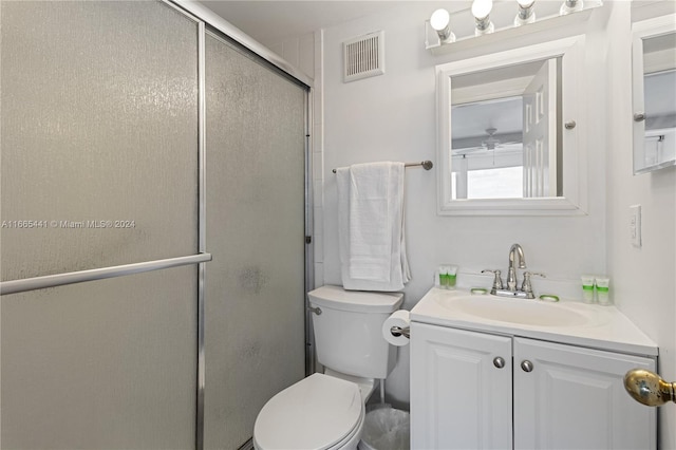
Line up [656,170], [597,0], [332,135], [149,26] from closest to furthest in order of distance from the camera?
[656,170] → [149,26] → [597,0] → [332,135]

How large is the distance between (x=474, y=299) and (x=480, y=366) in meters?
0.34

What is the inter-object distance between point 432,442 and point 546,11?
1.67 m

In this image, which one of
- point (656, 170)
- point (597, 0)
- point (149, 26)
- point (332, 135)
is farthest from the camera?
point (332, 135)

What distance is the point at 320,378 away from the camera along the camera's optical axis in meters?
1.38

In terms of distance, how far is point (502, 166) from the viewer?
135cm

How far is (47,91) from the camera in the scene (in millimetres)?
783

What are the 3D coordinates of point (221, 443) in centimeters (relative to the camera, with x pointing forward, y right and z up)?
(128, -46, -86)

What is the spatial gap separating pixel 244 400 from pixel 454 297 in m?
0.99

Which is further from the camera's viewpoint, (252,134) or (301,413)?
(252,134)

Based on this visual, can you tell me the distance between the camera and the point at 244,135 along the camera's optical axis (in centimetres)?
138

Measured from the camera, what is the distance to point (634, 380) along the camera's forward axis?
21.7 inches

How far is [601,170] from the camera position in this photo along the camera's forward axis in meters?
1.22

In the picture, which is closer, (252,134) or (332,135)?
(252,134)

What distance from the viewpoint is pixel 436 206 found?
1.49 metres

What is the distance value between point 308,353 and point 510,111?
1552mm

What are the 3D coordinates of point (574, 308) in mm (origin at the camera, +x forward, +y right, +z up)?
(1152, 840, -299)

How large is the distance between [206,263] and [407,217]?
0.92 metres

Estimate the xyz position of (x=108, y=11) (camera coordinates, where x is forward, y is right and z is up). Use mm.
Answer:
(906, -643, 599)

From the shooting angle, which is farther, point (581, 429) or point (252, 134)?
point (252, 134)

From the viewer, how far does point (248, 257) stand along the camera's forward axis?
55.6 inches

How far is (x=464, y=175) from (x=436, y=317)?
0.66 m

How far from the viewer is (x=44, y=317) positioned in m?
0.80
